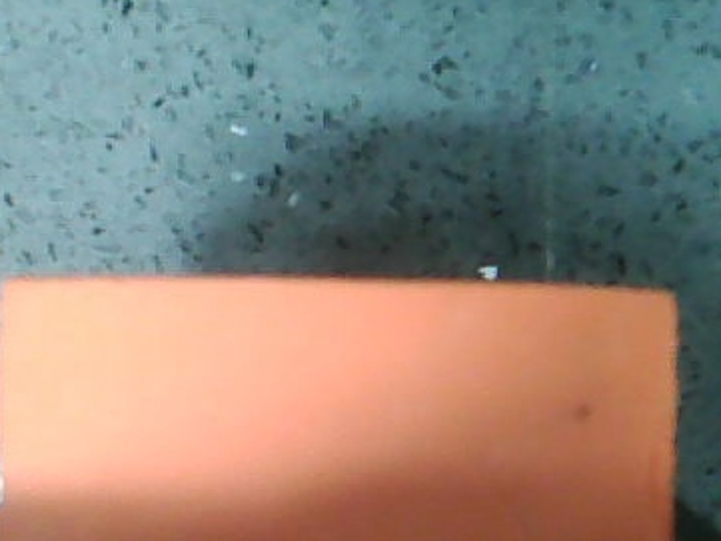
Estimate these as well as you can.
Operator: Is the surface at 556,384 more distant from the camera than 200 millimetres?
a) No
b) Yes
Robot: a
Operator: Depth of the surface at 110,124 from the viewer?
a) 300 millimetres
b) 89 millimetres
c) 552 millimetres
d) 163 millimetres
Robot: d
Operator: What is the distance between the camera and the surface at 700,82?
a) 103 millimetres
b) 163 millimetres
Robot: b
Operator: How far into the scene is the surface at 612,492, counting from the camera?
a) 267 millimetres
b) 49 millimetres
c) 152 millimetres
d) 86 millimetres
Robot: d
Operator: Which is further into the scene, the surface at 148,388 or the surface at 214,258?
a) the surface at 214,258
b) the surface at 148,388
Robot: a
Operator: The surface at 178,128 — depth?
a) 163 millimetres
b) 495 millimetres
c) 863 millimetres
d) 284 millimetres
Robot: a
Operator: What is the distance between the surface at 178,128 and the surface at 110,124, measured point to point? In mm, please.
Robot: 11 millimetres
